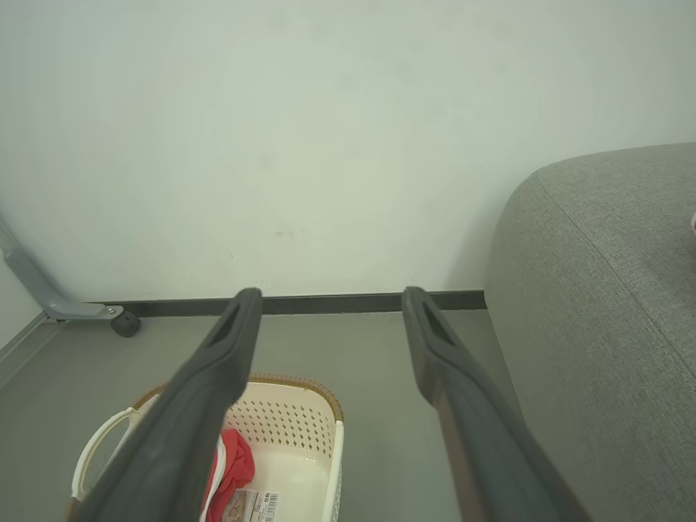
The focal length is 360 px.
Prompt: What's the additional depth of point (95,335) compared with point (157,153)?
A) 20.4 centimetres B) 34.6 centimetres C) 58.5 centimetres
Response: A) 20.4 centimetres

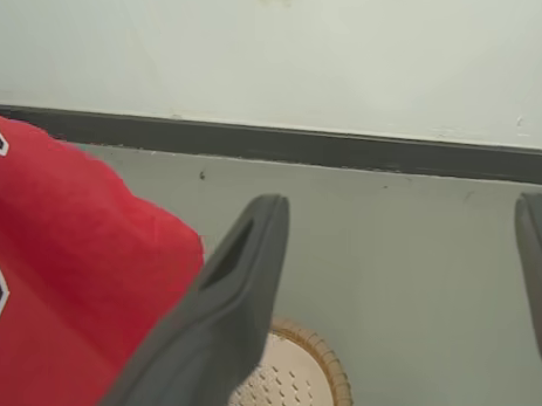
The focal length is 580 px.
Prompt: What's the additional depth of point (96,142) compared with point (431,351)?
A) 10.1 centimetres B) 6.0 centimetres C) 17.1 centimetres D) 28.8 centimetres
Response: D) 28.8 centimetres

